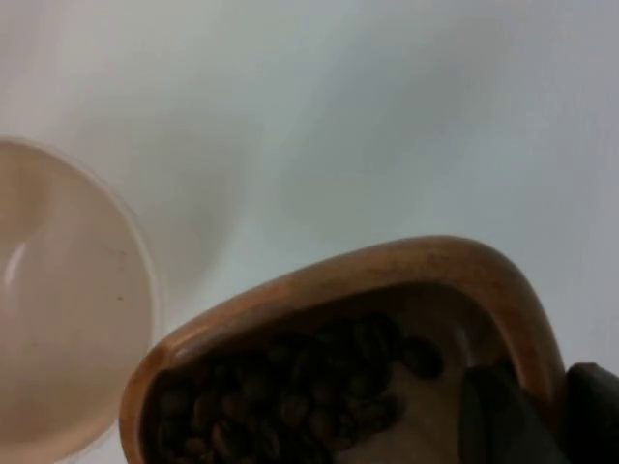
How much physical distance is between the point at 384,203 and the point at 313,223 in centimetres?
4.8

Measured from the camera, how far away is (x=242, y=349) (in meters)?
0.137

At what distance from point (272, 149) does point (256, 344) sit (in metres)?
0.268

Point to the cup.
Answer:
(319, 330)

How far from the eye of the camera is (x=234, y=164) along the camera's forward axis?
15.39 inches

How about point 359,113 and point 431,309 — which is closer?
point 431,309

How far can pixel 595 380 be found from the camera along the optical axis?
0.109 m

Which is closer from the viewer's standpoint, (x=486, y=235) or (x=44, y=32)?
(x=486, y=235)

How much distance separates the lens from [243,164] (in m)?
0.390

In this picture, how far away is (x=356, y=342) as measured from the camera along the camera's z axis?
135 mm

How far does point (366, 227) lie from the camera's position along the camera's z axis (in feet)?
1.250

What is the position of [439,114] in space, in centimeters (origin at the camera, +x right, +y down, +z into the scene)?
(8.4, -8.7, 38.0)

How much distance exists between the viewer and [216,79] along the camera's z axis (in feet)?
1.295

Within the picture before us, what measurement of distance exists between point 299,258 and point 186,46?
0.161 metres

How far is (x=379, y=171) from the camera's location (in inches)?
15.05

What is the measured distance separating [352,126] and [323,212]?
0.195 feet

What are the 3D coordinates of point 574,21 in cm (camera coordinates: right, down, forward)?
(16.8, -14.4, 37.6)

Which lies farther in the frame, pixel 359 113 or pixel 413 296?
pixel 359 113

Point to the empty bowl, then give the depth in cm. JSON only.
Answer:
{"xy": [68, 309], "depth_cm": 38.1}
